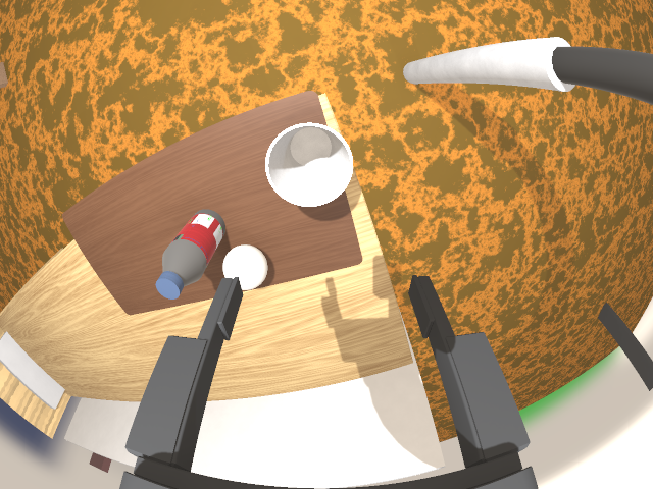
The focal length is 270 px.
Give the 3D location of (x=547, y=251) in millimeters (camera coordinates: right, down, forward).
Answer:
(1398, 42, 1326)

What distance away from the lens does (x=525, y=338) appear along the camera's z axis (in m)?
1.81

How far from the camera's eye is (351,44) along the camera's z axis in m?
0.80

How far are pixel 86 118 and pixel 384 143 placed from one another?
1386 mm

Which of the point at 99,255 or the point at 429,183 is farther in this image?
the point at 429,183

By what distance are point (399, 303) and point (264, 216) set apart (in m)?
1.24

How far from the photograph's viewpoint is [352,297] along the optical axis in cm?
47.0

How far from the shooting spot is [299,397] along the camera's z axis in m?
0.71

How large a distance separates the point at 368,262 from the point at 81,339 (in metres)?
0.87

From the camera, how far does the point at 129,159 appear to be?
966 millimetres

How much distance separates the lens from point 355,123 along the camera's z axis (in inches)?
37.94

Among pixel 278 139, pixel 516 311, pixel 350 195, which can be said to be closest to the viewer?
pixel 278 139

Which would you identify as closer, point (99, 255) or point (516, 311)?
point (99, 255)

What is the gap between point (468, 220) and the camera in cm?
119.9

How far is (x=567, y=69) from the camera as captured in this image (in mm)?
213

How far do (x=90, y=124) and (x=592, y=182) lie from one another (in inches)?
109.06

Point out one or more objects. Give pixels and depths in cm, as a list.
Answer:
- bottle (190, 253): 28.5 cm
- ball (246, 266): 35.3 cm
- cup (309, 164): 34.0 cm

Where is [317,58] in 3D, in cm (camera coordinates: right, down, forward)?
(-3.1, -67.5, 82.7)
